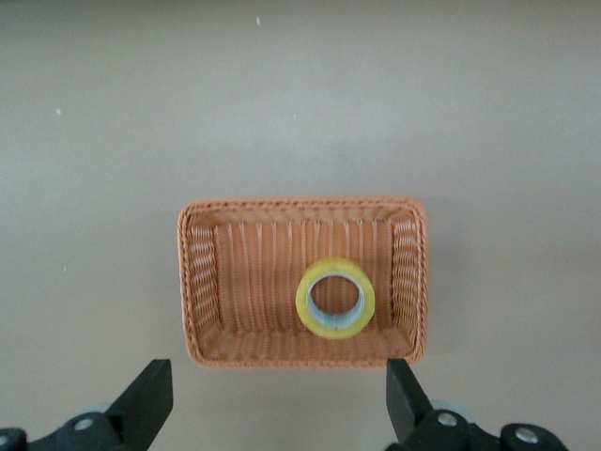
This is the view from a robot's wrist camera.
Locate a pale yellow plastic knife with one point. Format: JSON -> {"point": null}
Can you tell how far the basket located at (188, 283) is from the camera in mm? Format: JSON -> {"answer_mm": 510}
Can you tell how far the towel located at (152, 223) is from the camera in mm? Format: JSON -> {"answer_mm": null}
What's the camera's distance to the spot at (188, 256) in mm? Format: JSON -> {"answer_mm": 508}
